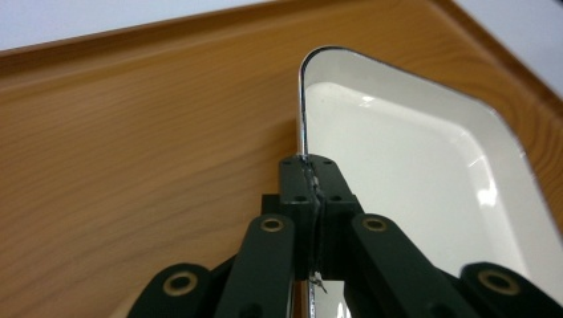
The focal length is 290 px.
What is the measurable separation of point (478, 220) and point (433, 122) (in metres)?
0.066

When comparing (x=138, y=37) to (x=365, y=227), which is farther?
(x=138, y=37)

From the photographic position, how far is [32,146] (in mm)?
123

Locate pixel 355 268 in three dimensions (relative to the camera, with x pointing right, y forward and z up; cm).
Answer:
(1.8, 7.1, -2.7)

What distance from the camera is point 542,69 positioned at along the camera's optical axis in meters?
0.273

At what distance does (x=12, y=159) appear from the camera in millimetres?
119

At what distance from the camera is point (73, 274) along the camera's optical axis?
10.7 centimetres

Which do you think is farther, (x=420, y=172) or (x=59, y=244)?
(x=420, y=172)

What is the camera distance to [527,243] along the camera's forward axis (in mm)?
158

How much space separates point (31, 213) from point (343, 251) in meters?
0.120

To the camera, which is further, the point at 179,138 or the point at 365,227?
the point at 179,138

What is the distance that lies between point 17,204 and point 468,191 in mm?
225

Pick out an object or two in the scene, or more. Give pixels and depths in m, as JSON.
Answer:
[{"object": "dish", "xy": [410, 172], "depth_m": 0.169}, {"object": "tray", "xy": [133, 164], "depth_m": 0.131}]

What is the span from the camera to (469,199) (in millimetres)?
171

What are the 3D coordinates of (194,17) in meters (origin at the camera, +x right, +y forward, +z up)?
(-0.053, 0.174, 0.086)

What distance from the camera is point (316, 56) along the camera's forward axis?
14.6 cm

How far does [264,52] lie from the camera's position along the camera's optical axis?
187 mm

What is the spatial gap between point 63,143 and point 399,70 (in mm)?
175
